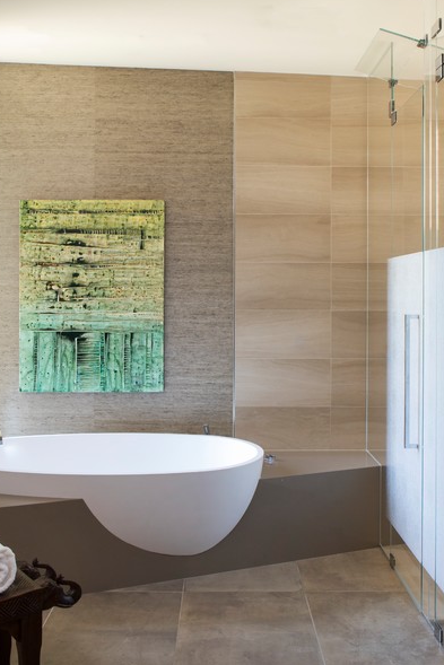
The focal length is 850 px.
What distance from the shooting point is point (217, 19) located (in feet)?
12.8

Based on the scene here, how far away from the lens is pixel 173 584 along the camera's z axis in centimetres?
381

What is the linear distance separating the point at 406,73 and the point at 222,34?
1018 mm

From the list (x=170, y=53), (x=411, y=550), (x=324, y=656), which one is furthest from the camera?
(x=170, y=53)

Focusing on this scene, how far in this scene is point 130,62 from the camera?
467 cm

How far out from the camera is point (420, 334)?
3469 millimetres

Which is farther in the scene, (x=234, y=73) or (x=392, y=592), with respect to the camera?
(x=234, y=73)

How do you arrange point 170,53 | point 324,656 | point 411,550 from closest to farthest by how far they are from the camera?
point 324,656, point 411,550, point 170,53

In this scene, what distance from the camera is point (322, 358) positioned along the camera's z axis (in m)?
4.87

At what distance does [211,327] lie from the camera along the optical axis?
15.9 feet

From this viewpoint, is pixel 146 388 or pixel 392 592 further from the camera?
pixel 146 388

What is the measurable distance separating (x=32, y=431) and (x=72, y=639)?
1.79 meters

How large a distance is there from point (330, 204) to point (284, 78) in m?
0.77

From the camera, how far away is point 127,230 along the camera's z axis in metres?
4.80

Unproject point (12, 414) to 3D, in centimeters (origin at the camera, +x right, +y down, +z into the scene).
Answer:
(-117, 46, 483)

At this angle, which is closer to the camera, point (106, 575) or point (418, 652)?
point (418, 652)

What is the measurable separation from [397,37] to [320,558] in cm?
244

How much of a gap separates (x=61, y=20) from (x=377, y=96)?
155 centimetres

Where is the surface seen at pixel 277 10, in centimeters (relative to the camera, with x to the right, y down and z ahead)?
(25, -144, 374)

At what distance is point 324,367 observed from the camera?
192 inches

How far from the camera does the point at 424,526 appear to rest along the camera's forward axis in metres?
3.45

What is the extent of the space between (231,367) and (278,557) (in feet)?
3.86

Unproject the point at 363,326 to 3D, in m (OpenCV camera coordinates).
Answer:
(0.81, -0.03, 4.88)
